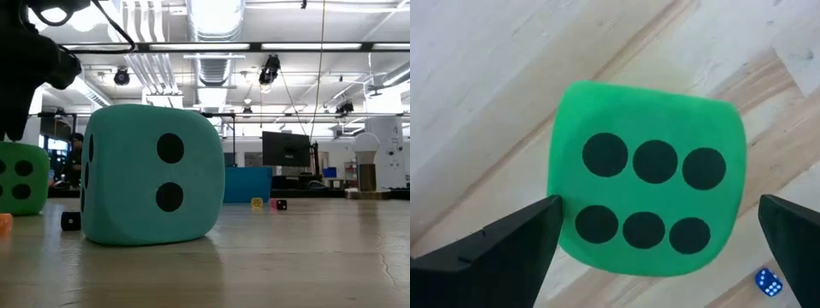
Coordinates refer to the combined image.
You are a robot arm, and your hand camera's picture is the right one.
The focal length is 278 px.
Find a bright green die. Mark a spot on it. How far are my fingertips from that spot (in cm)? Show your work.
Where the fingertips would meet: at (663, 205), depth ~ 11.0 cm
Bright green die: at (649, 180), depth ~ 10.3 cm
Ahead = object depth - fingertip depth = 10.3 - 11.0 = -0.7 cm
Right of the fingertips ~ -0.6 cm
Down from the fingertips ~ -1.0 cm
Distance = sqrt(ahead**2 + right**2 + down**2) = sqrt((-0.7)**2 + (-0.6)**2 + (-1.0)**2) = 1.4 cm
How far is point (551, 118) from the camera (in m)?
0.176
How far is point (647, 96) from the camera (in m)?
0.101
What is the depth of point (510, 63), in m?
0.166
